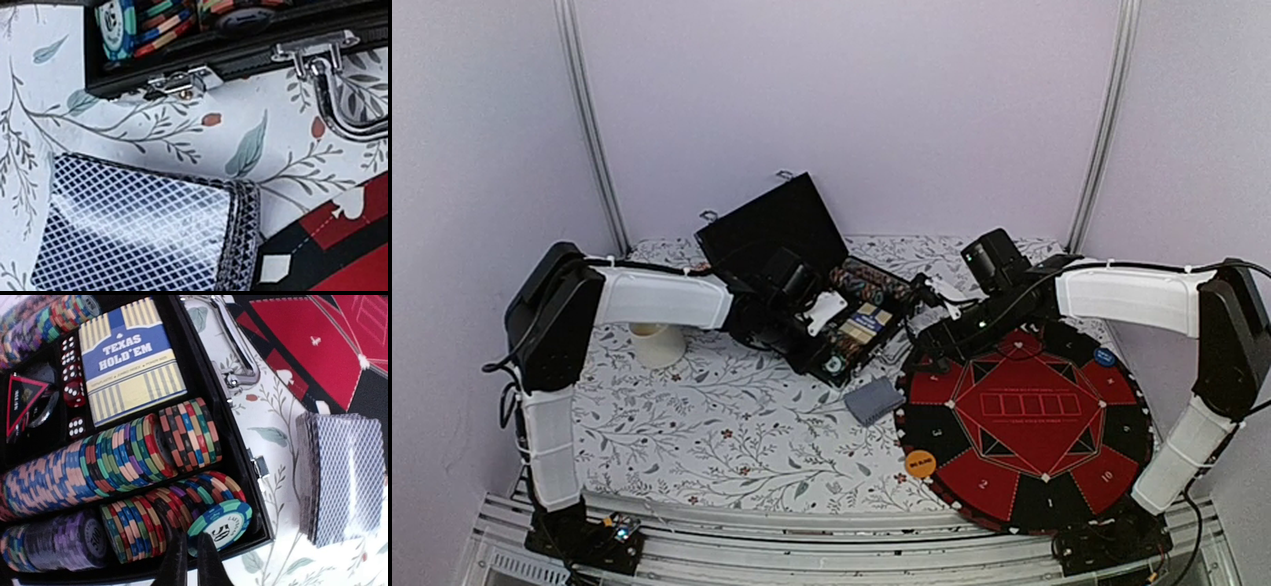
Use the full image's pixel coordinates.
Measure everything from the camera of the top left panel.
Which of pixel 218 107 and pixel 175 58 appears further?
pixel 218 107

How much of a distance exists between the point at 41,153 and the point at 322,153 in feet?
0.490

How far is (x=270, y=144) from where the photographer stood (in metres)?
0.201

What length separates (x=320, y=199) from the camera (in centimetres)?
18.9

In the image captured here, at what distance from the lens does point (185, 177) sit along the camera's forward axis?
0.597ft

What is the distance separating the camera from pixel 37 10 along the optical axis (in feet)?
0.898

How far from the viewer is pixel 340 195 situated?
18.3cm

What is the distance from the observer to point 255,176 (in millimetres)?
201

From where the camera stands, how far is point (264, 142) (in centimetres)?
20.3

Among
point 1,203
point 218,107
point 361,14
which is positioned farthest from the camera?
point 1,203

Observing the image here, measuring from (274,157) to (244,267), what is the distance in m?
0.049

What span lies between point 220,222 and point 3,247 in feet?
0.476

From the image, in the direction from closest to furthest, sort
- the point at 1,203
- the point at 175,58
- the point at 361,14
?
the point at 361,14 → the point at 175,58 → the point at 1,203

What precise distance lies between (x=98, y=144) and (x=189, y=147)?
0.051m

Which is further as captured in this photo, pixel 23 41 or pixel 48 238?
pixel 23 41

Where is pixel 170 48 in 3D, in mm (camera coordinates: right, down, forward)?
(-10, -39, 189)

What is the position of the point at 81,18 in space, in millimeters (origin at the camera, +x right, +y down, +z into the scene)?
(-65, -73, 257)

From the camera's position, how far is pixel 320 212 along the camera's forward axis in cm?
18.6

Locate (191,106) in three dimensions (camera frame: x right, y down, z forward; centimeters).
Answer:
(-0.1, -1.8, 21.9)

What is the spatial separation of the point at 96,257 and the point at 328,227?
0.097 m

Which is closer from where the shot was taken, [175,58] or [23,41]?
[175,58]

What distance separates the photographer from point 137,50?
0.634 feet

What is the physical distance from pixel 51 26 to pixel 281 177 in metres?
0.164
